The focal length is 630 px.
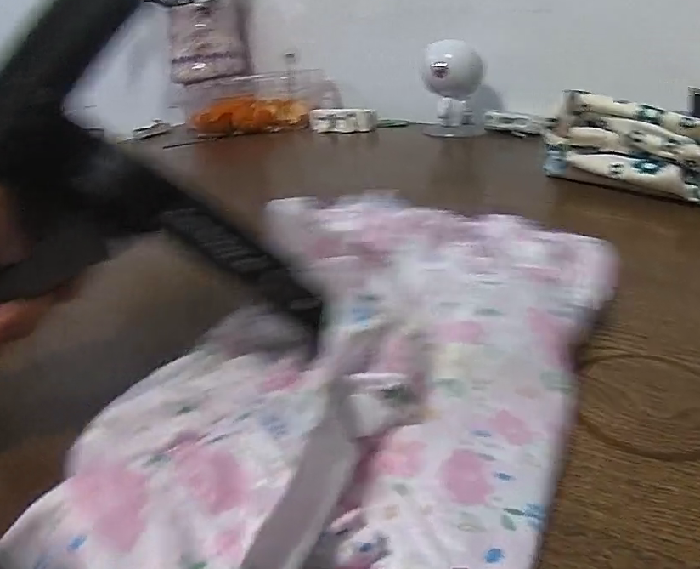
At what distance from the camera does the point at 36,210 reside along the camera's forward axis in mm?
213

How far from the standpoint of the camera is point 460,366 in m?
0.23

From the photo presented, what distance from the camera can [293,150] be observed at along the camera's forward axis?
791 millimetres

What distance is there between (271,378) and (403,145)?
0.58 metres

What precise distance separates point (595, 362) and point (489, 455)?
0.11 m

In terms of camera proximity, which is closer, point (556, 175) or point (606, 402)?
point (606, 402)

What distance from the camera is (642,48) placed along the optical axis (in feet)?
2.29

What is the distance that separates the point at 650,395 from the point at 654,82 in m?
0.61

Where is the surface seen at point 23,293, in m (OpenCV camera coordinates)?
(-0.127, -0.003, 0.225)

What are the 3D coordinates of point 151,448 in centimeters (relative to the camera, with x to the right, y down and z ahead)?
(-6.1, 4.8, 18.3)

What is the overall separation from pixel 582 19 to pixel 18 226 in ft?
2.43

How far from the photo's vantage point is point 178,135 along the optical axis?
1055 mm

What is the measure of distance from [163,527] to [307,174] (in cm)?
52.9

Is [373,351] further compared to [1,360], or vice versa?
[1,360]

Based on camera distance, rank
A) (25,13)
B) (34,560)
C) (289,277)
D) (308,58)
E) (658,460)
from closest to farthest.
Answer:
(34,560) < (658,460) < (289,277) < (308,58) < (25,13)

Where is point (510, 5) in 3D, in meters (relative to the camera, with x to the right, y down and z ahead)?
(0.207, -0.393, 0.791)

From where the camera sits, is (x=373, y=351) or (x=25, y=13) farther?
(x=25, y=13)

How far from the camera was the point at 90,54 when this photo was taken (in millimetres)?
208

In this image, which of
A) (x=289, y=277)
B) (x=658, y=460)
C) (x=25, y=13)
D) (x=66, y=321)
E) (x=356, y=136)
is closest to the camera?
(x=658, y=460)

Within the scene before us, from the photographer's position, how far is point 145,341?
1.077 ft

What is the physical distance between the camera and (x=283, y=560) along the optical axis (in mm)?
135

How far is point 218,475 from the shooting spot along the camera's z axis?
0.16 metres

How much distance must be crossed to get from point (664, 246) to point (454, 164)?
28.1 cm
